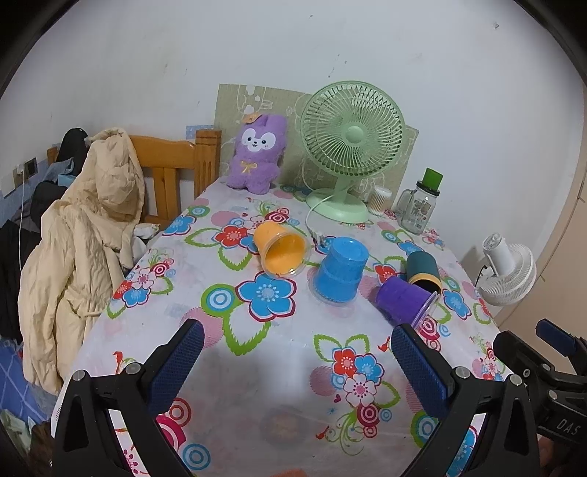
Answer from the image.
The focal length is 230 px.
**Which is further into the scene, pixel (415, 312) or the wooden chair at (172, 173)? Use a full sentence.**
Of pixel (415, 312) and the wooden chair at (172, 173), the camera is farther from the wooden chair at (172, 173).

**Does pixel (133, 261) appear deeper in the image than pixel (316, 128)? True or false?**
true

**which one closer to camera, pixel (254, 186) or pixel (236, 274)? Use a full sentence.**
Depth-wise, of pixel (254, 186) and pixel (236, 274), the nearer is pixel (236, 274).

